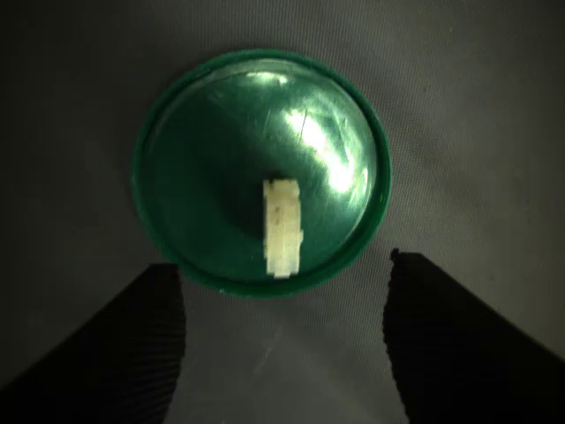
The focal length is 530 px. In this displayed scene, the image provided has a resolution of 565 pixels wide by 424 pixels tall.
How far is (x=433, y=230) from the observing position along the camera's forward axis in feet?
0.659

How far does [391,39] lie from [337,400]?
0.147 meters

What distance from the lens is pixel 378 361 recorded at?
0.734ft

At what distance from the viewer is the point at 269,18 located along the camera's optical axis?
0.542ft

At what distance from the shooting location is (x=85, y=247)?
0.190 meters

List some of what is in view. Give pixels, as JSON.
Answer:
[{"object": "green lid", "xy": [212, 132]}, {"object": "white terminal", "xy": [282, 227]}]

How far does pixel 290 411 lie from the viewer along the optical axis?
0.230 meters

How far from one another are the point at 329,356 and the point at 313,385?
0.052 ft

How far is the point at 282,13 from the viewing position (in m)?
0.165

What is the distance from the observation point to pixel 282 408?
229 millimetres

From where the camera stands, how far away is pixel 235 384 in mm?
222

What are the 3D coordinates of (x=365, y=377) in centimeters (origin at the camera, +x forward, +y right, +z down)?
(22.7, 3.4, 6.9)

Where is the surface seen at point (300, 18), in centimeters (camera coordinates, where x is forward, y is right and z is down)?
(16.6, 0.5, -6.0)
